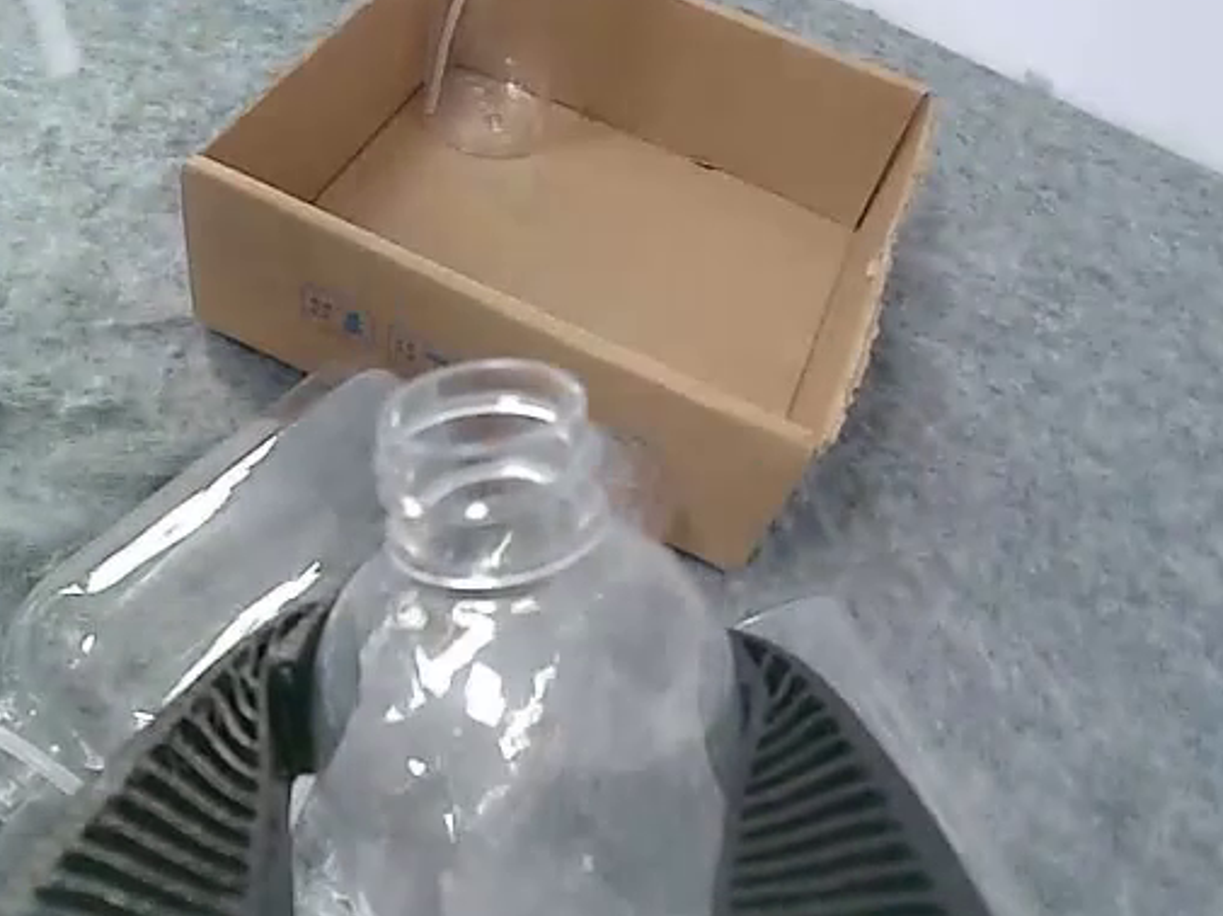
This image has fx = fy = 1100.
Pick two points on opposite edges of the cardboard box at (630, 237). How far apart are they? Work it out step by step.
True size: about 16.4 cm
Edge pixels: (283, 75), (869, 349)
Size in the image = sqrt((869 - 283)^2 + (349 - 75)^2) = 647 px
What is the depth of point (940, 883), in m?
0.084
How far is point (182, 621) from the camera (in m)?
0.236
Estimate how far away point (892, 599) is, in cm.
26.3
